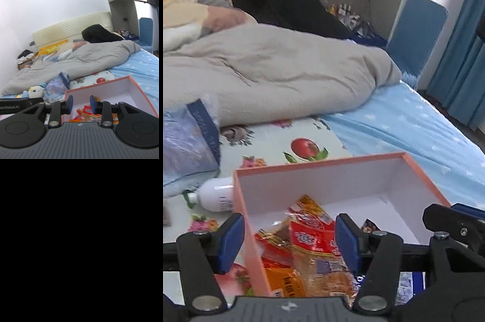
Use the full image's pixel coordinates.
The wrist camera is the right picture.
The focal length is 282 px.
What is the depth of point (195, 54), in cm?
81.5
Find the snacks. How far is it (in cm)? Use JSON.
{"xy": [309, 256], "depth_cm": 40.9}
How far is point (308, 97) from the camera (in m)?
0.731
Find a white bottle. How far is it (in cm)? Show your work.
Location: (215, 197)
Edge pixels: (210, 179), (210, 212)
Size in the image = 212 - 179 = 33 px
True size ≈ 5.6 cm
Distance from the camera = focal length * true size / size in the image = 282 * 5.6 / 33 = 47.9 cm
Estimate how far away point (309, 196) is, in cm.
50.9
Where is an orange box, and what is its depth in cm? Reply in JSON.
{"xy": [384, 191], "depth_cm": 57.6}
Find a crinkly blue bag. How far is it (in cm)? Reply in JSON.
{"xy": [178, 151], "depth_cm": 47.1}
